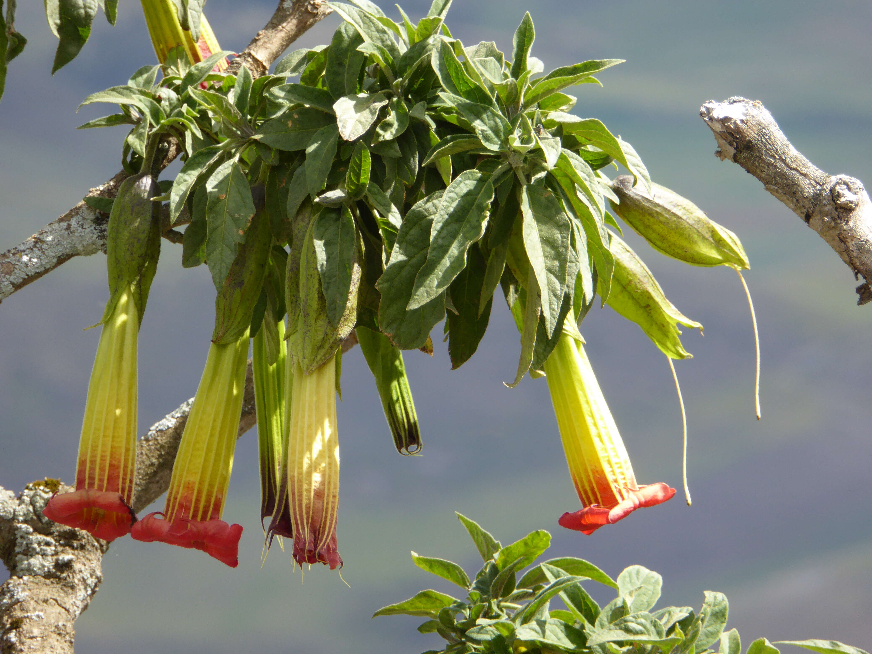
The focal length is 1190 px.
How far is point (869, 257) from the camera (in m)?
0.647
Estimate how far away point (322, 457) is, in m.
0.536
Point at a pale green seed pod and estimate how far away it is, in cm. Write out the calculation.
Position in the image: (677, 226)
Edge pixels: (611, 187), (749, 266)
Size in pixels = √((749 - 611)² + (266 - 187)²) = 159 px
True size ≈ 8.1 cm
Depth = focal length × true size / size in pixels = 1190 × 8.1 / 159 = 60.6 cm
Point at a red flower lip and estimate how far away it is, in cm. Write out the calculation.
Position in the image: (192, 535)
Edge pixels: (133, 525), (238, 544)
Size in pixels = √((238 - 133)² + (544 - 525)²) = 107 px
True size ≈ 5.0 cm
Depth = focal length × true size / size in pixels = 1190 × 5.0 / 107 = 55.6 cm
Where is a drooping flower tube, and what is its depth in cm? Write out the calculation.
Position in the image: (107, 433)
Edge pixels: (93, 534), (128, 287)
Size in pixels = √((128 - 93)² + (534 - 287)²) = 249 px
True size ≈ 12.3 cm
Depth = focal length × true size / size in pixels = 1190 × 12.3 / 249 = 58.8 cm
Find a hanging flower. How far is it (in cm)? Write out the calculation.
Position in the image: (205, 463)
Edge pixels: (187, 547), (247, 331)
Size in pixels = √((247 - 187)² + (547 - 331)²) = 224 px
True size ≈ 10.8 cm
Depth = focal length × true size / size in pixels = 1190 × 10.8 / 224 = 57.4 cm
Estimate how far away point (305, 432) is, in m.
0.538
